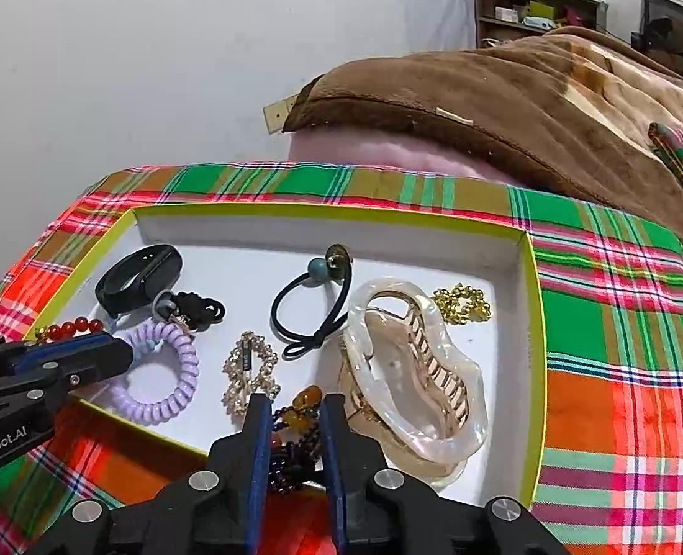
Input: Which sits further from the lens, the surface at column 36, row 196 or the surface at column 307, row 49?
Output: surface at column 307, row 49
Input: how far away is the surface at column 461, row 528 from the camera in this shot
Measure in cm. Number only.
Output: 6.3
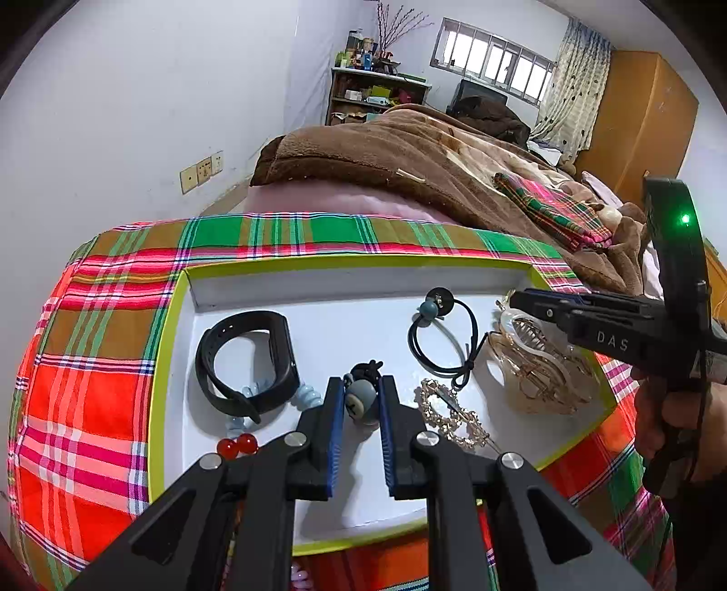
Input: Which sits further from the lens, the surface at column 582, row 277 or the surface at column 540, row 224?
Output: surface at column 540, row 224
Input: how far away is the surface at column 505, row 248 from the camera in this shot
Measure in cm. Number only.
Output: 28.7
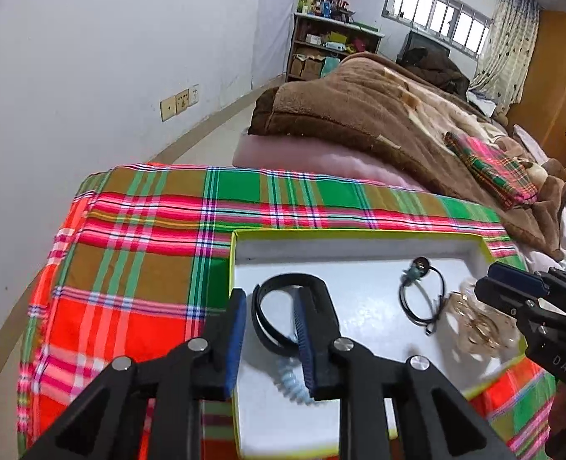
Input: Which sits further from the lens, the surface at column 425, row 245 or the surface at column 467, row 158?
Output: surface at column 467, row 158
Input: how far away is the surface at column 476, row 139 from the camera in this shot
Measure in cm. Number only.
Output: 66.5
